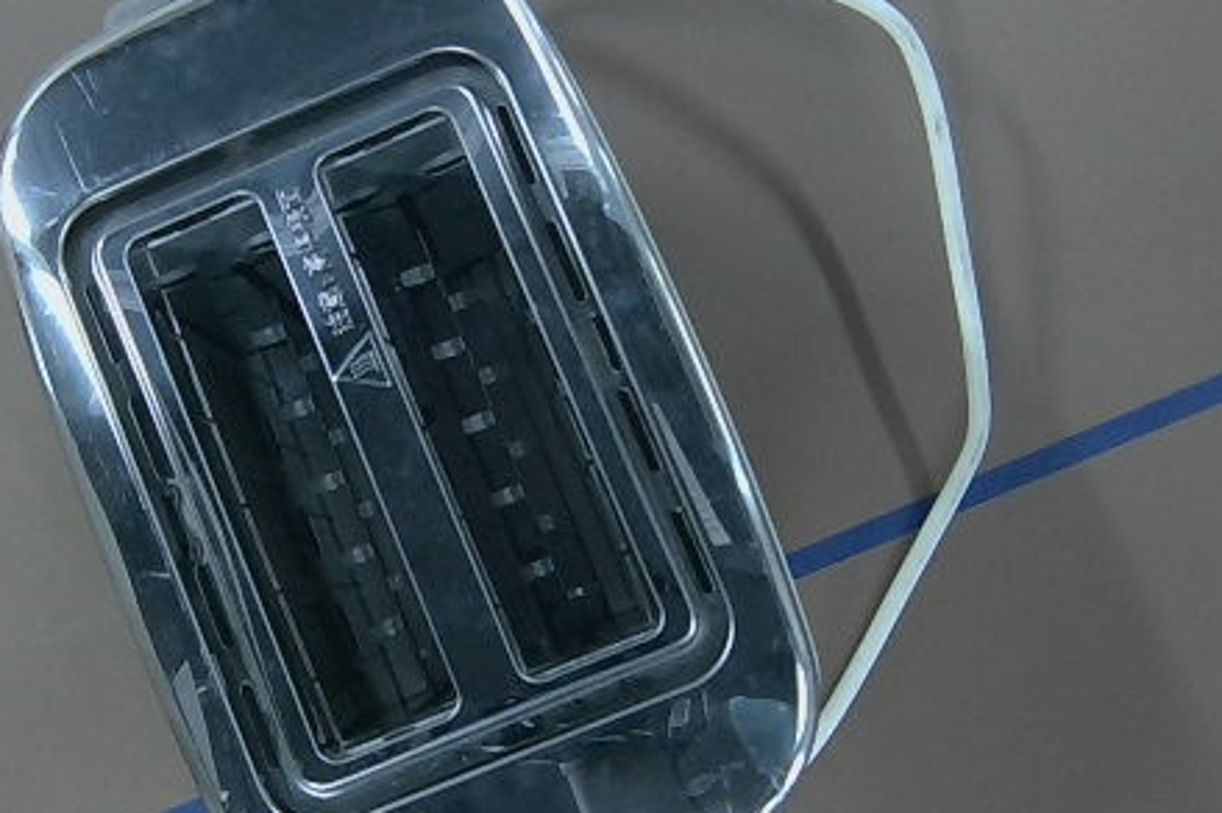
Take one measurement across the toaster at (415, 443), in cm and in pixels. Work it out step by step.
Physical size ≈ 15.4 cm
Opposite edges: (112, 570), (688, 330)
Size in the image = √((688 - 112)² + (570 - 330)²) = 624 px
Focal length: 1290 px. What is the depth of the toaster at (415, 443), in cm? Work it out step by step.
Depth = focal length · physical size / size in the image = 1290 · 15.4 / 624 = 31.8 cm
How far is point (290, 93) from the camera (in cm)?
32.4
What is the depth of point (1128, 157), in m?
0.483
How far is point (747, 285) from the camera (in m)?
0.494
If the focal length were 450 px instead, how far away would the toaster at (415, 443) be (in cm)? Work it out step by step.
Depth = focal length · physical size / size in the image = 450 · 15.4 / 624 = 11.1 cm
